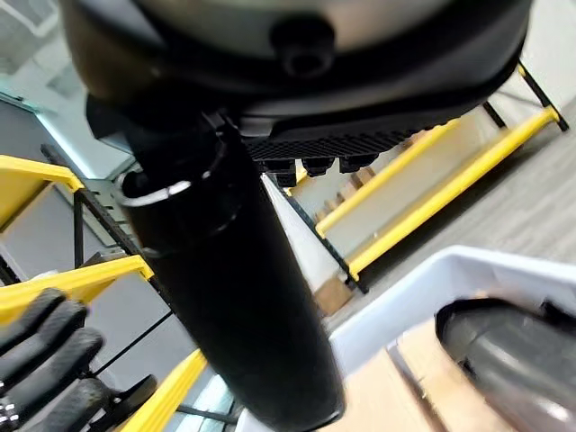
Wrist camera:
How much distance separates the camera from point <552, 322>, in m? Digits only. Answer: 0.307
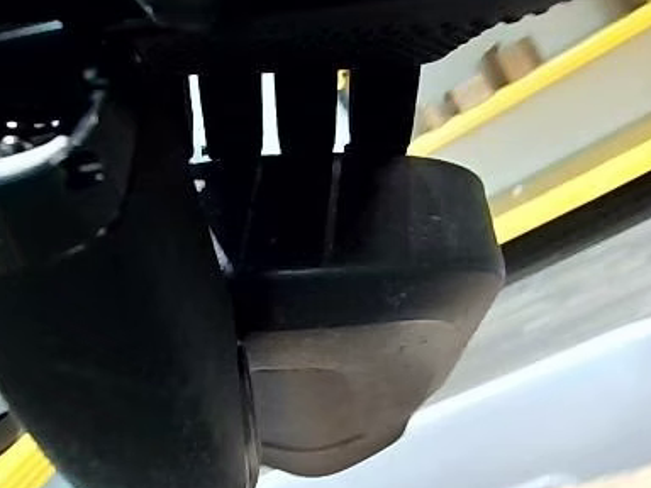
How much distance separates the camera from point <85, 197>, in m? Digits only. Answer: 0.093
